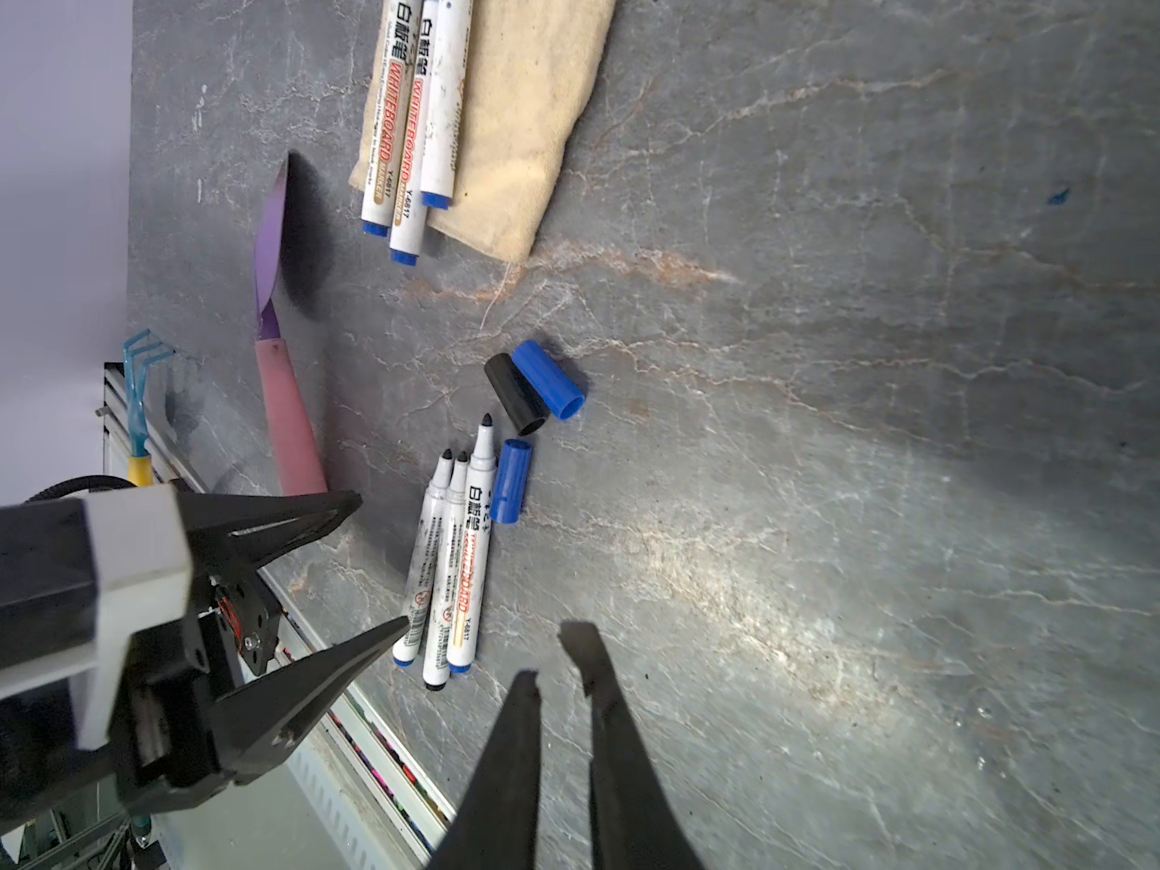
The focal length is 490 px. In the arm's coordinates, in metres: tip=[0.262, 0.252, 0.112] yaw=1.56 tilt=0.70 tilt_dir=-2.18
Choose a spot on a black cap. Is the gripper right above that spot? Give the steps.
Black cap: at (522, 403)
Spot straight below the gripper: (714, 543)
Gap right in the image ≈ -0.078 m
Gap up in the image ≈ 0.045 m
Image right, in the arm's axes = (cos(yaw), sin(yaw)) = (cos(1.56), sin(1.56)) = (0.011, 1.000)
Image up, in the arm's axes = (-sin(yaw), cos(yaw)) = (-1.000, 0.011)
Move = gap right × image right + gap up × image up = -0.078 × (0.011, 1.000) + 0.045 × (-1.000, 0.011) = (-0.046, -0.078) m
Goal = tip + move = (0.262, 0.252) + (-0.046, -0.078) = (0.216, 0.174) m
Length of the move = √((-0.046)² + (-0.078)²) = 0.091 m
Lined up (within 0.02 m)? 0.091 ≥ 0.02, so no
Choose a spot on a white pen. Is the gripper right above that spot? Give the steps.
White pen: at (483, 454)
Spot straight below the gripper: (714, 543)
Gap right in the image ≈ -0.103 m
Gap up in the image ≈ 0.022 m
Image right, in the arm's axes = (cos(yaw), sin(yaw)) = (cos(1.56), sin(1.56)) = (0.011, 1.000)
Image up, in the arm's axes = (-sin(yaw), cos(yaw)) = (-1.000, 0.011)
Move = gap right × image right + gap up × image up = -0.103 × (0.011, 1.000) + 0.022 × (-1.000, 0.011) = (-0.023, -0.103) m
Goal = tip + move = (0.262, 0.252) + (-0.023, -0.103) = (0.239, 0.149) m
Length of the move = √((-0.023)² + (-0.103)²) = 0.106 m
Lined up (within 0.02 m)? 0.106 ≥ 0.02, so no
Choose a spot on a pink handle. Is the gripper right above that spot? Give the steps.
Pink handle: at (290, 430)
Spot straight below the gripper: (714, 543)
Gap right in the image ≈ -0.253 m
Gap up in the image ≈ 0.024 m
Image right, in the arm's axes = (cos(yaw), sin(yaw)) = (cos(1.56), sin(1.56)) = (0.011, 1.000)
Image up, in the arm's axes = (-sin(yaw), cos(yaw)) = (-1.000, 0.011)
Move = gap right × image right + gap up × image up = -0.253 × (0.011, 1.000) + 0.024 × (-1.000, 0.011) = (-0.027, -0.253) m
Goal = tip + move = (0.262, 0.252) + (-0.027, -0.253) = (0.235, -0.001) m
Length of the move = √((-0.027)² + (-0.253)²) = 0.254 m
Lined up (within 0.02 m)? 0.254 ≥ 0.02, so no
